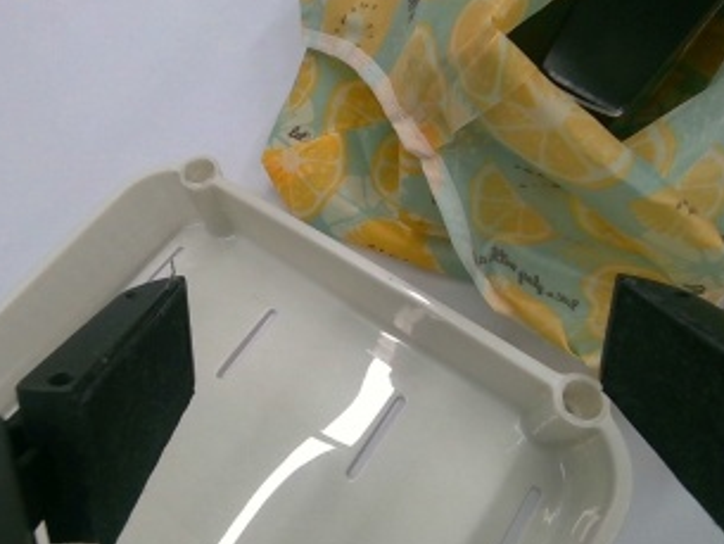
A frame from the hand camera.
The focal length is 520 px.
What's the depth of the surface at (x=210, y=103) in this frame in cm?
27
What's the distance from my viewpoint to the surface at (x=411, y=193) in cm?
20
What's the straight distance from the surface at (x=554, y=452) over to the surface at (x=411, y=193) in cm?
11
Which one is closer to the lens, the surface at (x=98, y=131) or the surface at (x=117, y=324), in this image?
surface at (x=117, y=324)
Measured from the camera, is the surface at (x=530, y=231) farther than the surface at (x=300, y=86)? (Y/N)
N
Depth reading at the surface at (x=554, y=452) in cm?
18
